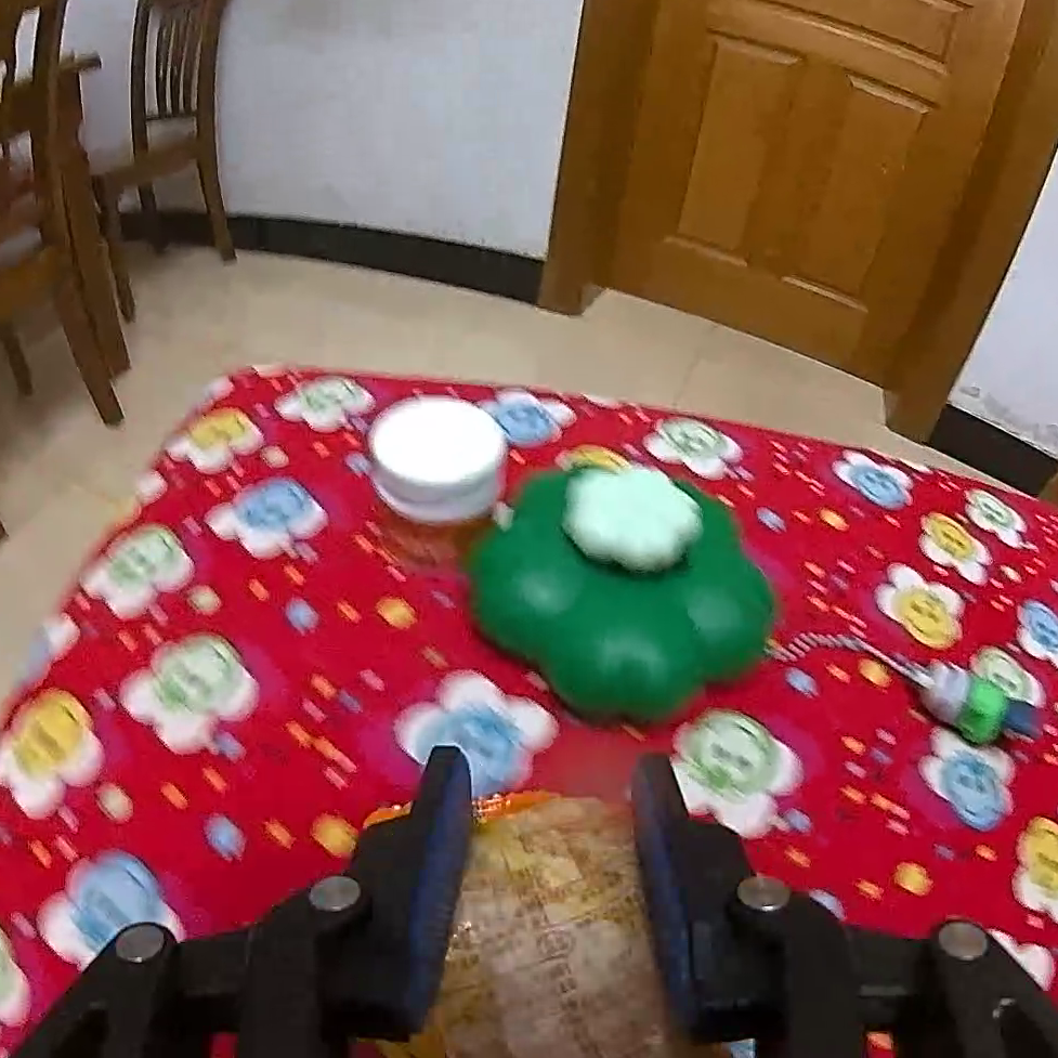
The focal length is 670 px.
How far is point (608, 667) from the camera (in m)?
0.178
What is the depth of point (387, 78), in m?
1.151
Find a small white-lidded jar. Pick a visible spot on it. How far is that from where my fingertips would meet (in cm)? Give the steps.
Where the fingertips would meet: at (557, 772), depth ≈ 13.1 cm
Small white-lidded jar: at (436, 451), depth ≈ 19.3 cm
Forward = object depth − fingertip depth = 19.3 − 13.1 = 6.2 cm
Right of the fingertips ≈ -3.6 cm
Down from the fingertips ≈ -7.9 cm
Straight-line distance = √(forward² + right² + down²) = √(6.2² + (-3.6)² + (-7.9)²) = 10.7 cm
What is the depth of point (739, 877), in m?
0.081
